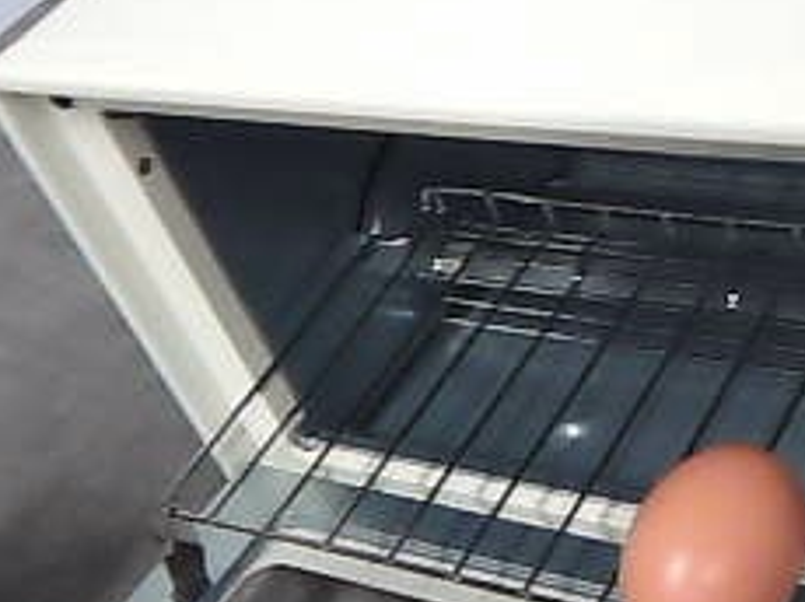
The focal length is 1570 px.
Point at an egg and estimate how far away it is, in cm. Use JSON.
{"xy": [726, 526], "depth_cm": 37.4}
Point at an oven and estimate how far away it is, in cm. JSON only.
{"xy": [624, 92], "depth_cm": 34.2}
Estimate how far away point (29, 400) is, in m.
0.685
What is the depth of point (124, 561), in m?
0.595
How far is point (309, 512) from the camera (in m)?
0.554
